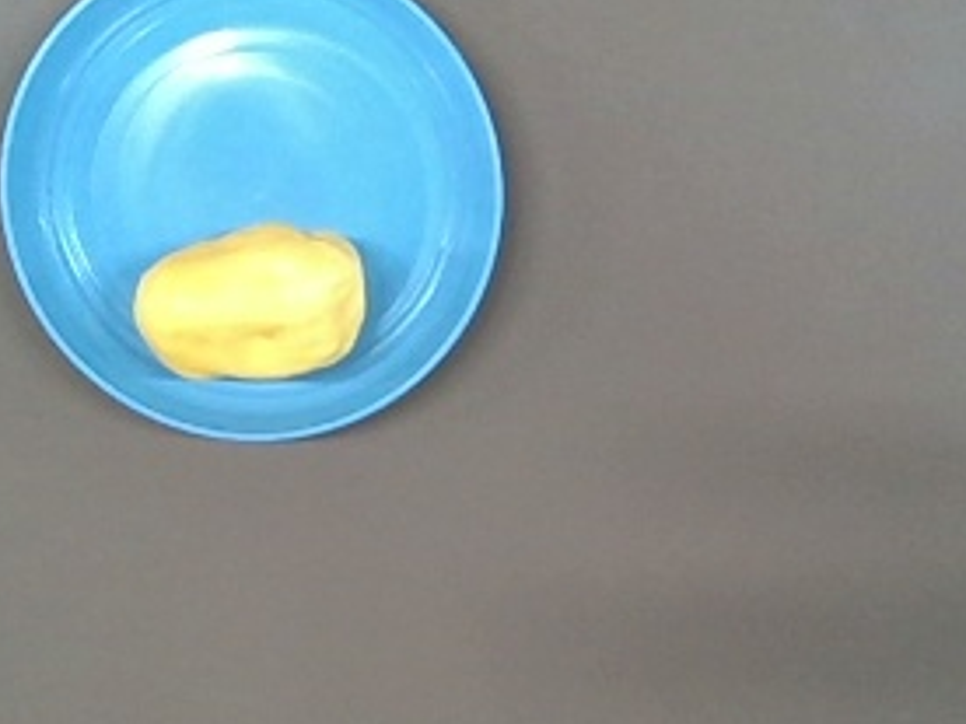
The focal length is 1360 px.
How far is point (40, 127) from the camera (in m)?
0.536
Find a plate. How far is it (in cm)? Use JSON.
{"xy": [239, 85], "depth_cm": 54.6}
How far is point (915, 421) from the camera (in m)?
0.587
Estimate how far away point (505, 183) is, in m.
0.563
